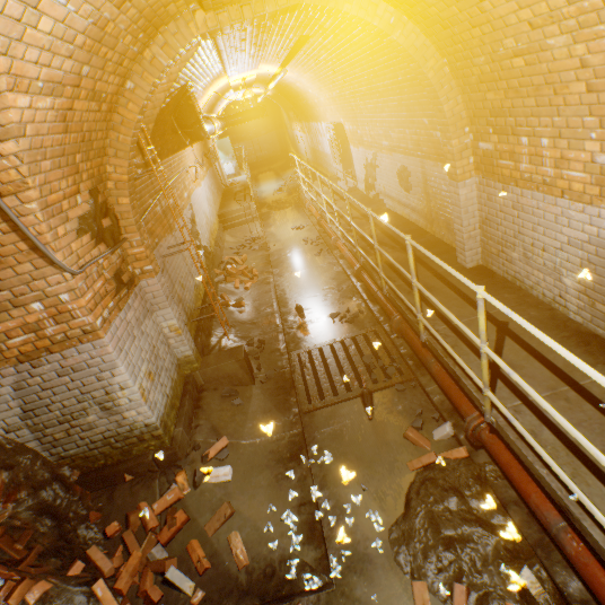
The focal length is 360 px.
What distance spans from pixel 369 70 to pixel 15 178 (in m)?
5.50

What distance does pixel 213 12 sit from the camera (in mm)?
3407

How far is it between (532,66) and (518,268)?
7.41 ft

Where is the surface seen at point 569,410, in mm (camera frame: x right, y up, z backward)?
(2152, -857, -3041)

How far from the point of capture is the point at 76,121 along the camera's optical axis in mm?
2893

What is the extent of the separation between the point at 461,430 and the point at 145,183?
219 inches

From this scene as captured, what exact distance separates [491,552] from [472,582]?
286mm

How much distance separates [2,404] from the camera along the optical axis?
365 cm

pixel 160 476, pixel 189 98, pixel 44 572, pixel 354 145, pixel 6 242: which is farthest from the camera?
pixel 354 145

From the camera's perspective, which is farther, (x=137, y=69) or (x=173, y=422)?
(x=173, y=422)

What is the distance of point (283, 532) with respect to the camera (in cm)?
367

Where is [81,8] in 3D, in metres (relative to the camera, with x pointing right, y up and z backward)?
(-1.36, 1.82, -2.08)

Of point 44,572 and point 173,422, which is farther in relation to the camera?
point 173,422

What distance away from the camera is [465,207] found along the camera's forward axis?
4.82m

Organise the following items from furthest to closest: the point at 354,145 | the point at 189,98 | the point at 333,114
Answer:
the point at 333,114 > the point at 354,145 > the point at 189,98

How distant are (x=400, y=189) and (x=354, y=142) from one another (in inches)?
109

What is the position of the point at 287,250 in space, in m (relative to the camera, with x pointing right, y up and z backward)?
(-0.46, 1.60, -10.69)

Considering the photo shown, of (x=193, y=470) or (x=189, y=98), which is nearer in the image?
(x=193, y=470)

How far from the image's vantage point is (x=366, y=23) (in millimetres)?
3736

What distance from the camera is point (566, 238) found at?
140 inches

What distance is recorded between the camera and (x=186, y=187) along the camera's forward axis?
8.93 metres

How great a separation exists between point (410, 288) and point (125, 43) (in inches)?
170

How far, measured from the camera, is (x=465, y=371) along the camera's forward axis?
366 cm
